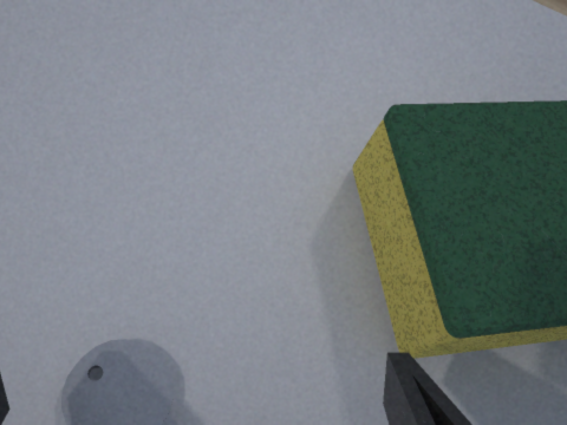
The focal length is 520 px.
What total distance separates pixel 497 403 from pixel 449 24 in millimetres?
156

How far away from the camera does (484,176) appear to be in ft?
0.49

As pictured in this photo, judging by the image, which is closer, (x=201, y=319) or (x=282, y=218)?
(x=201, y=319)

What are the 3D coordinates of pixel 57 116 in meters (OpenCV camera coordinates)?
(-0.077, -0.033, 0.170)

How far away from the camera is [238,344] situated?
0.15 metres

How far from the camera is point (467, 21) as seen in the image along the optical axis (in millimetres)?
232

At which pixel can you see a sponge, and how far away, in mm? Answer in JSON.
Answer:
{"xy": [499, 222], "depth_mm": 144}

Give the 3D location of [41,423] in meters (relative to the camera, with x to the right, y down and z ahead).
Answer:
(-0.063, 0.055, 0.130)

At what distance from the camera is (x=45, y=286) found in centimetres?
14.5

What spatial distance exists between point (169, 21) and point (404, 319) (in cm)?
13.9

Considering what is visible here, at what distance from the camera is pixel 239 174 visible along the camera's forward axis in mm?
175

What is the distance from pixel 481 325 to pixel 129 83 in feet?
0.45

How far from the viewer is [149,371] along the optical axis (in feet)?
0.45

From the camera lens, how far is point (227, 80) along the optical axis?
191 mm

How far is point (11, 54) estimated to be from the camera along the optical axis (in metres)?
0.18

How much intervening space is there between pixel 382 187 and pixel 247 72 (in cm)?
7.1
